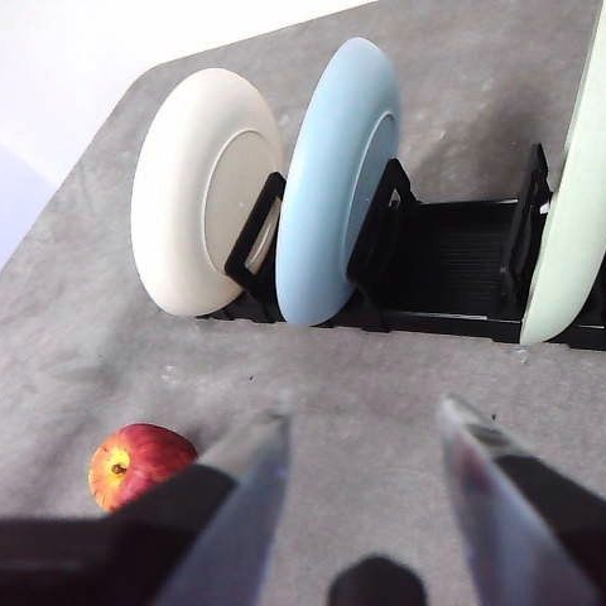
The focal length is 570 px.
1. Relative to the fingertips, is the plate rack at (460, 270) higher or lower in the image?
higher
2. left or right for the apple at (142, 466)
left
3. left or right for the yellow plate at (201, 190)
left
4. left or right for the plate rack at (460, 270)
right
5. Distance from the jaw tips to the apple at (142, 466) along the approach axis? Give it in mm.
223 mm
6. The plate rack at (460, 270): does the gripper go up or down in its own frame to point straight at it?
down
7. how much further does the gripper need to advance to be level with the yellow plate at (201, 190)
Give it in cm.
30.1 cm
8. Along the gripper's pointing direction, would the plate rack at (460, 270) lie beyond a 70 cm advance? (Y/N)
N
